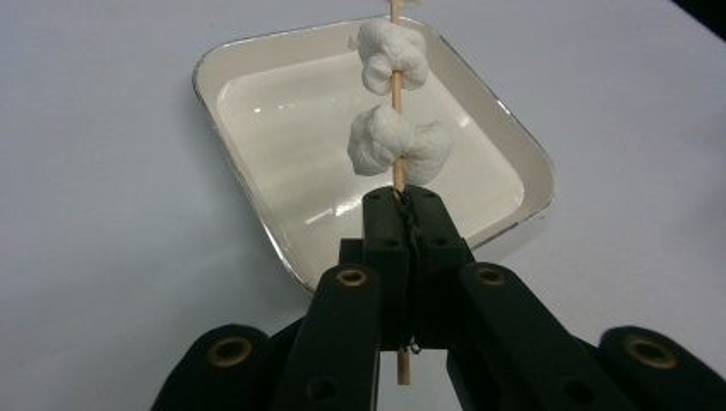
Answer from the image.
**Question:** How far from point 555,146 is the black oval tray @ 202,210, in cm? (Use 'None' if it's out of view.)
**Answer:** None

**Question:** Say the depth of point 52,192. Measure in cm.
**Answer:** It's about 15.3 centimeters away.

**Question:** What distance separates the white rectangular tray @ 297,192 from the camera, in cm? (Use 'None' if it's out of view.)
**Answer:** That's 17.6 centimeters.

